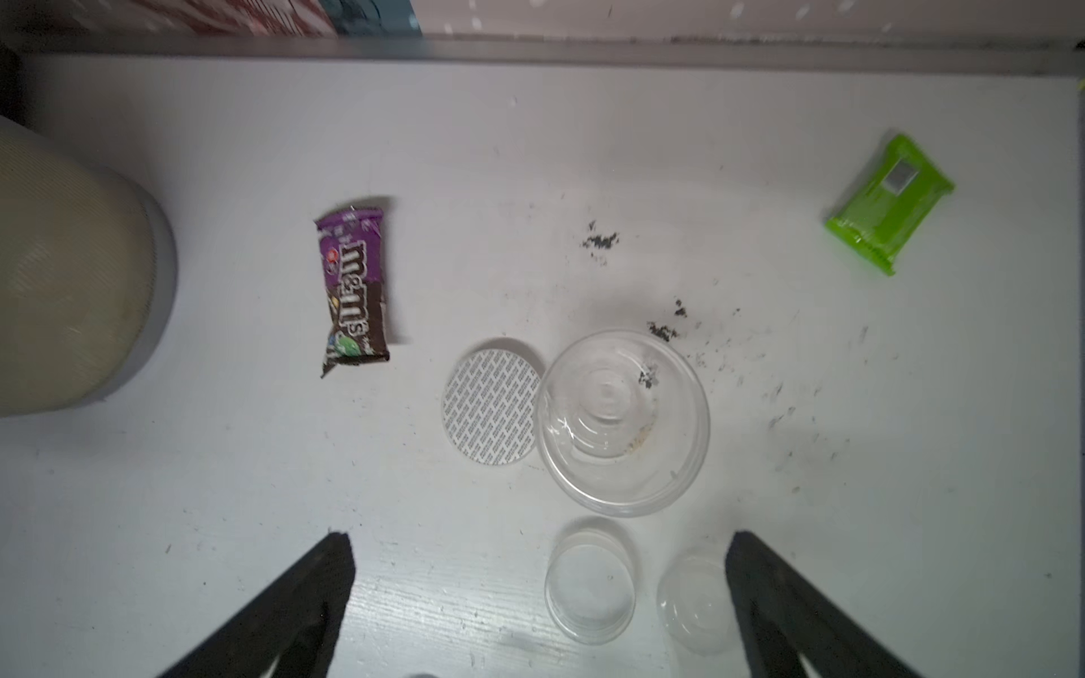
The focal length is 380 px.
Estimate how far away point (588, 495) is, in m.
0.282
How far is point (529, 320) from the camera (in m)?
0.306
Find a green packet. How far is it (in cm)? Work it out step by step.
Location: (889, 203)
Endpoints: (856, 250), (927, 157)
Size in the image = sqrt((927 - 856)^2 + (250 - 157)^2) = 117 px
True size: about 7.9 cm
Depth = focal length * true size / size in the image = 380 * 7.9 / 117 = 25.7 cm
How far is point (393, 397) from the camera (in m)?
0.313
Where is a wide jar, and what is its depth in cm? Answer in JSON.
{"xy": [622, 422], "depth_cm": 29.1}
